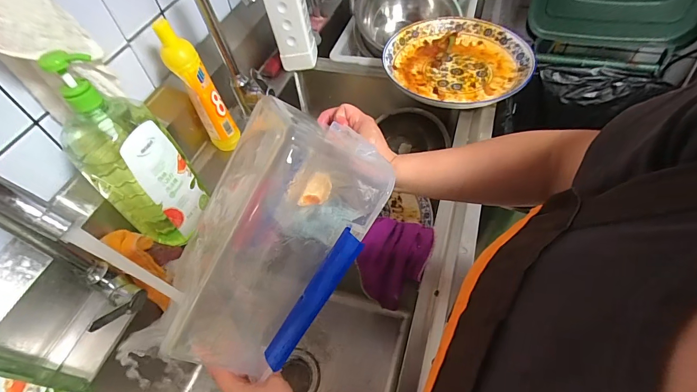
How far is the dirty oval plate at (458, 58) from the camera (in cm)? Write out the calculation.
Endpoints: (382, 61), (535, 61)
Physical span ≈ 33.0 cm
Span in pixels = 535 − 382 = 153 px
Focal length ≈ 350 px
Distance = focal length × physical span ÷ span in pixels = 350 × 33.0 ÷ 153 = 75.5 cm
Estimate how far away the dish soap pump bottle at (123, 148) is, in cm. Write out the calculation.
Endpoints: (38, 60), (197, 226)
Physical span ≈ 32.7 cm
Span in pixels = √((197 − 38)² + (226 − 60)²) = 230 px
Distance = focal length × physical span ÷ span in pixels = 350 × 32.7 ÷ 230 = 49.8 cm
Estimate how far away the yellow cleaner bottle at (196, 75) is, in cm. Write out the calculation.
Endpoints: (157, 19), (235, 147)
Physical span ≈ 27.0 cm
Span in pixels = √((235 − 157)² + (147 − 19)²) = 150 px
Distance = focal length × physical span ÷ span in pixels = 350 × 27.0 ÷ 150 = 63.0 cm
